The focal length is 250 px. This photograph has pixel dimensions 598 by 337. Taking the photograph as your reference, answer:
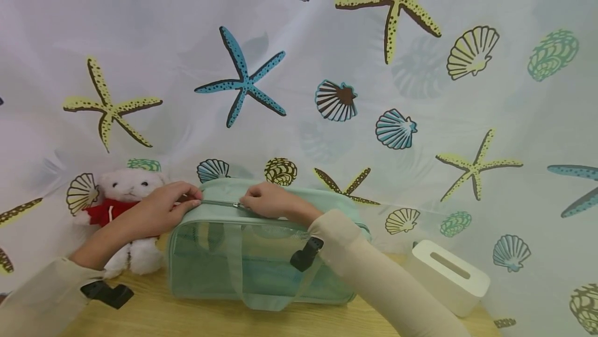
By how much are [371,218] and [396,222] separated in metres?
0.073

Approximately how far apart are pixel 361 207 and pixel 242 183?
1.136 feet

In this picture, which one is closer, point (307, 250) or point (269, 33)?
point (307, 250)

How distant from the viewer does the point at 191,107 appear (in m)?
0.544

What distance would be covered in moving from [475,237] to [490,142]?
12.59 inches

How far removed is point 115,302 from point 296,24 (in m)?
0.569

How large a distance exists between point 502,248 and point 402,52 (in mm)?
562

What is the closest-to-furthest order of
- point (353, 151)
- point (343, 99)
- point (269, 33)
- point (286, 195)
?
point (286, 195), point (269, 33), point (343, 99), point (353, 151)

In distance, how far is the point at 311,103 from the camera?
1.761 ft

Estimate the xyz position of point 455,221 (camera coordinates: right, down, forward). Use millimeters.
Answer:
(391, 169, 695)

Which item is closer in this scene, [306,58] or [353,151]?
[306,58]

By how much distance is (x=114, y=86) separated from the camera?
48.9cm

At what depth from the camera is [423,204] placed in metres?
0.673

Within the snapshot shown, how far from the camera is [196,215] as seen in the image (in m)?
0.418

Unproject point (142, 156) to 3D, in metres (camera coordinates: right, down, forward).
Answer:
(-0.437, -0.029, 0.624)

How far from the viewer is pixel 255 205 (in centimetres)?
39.8

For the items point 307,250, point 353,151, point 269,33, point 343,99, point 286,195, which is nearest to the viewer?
point 307,250

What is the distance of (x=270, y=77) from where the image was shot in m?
0.506

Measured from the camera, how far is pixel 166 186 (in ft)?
1.285

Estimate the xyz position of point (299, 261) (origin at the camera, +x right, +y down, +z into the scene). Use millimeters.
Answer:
(-25, 154, 362)

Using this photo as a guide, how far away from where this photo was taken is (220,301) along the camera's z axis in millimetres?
512

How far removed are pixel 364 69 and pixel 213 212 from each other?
1.374ft
